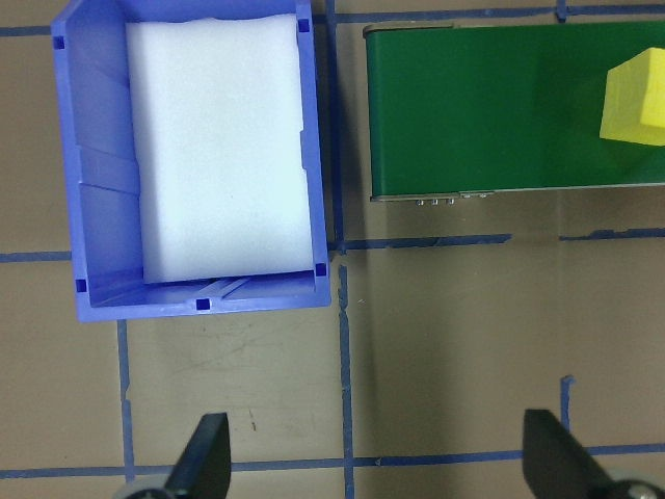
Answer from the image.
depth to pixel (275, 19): 47.5 centimetres
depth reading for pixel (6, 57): 51.0 centimetres
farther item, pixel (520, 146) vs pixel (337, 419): Pixel (337, 419)
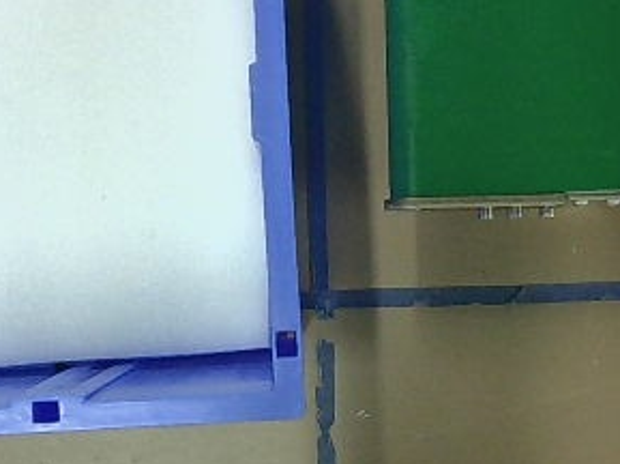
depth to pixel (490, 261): 52.7 centimetres
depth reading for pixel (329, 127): 53.0 centimetres
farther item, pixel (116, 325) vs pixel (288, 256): Pixel (116, 325)
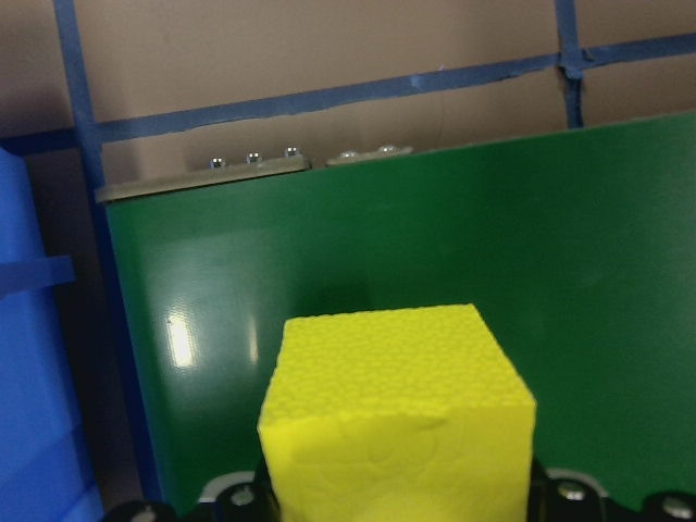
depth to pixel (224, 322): 18.6 centimetres
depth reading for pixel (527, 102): 25.1 centimetres
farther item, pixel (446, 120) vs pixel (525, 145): Pixel (446, 120)
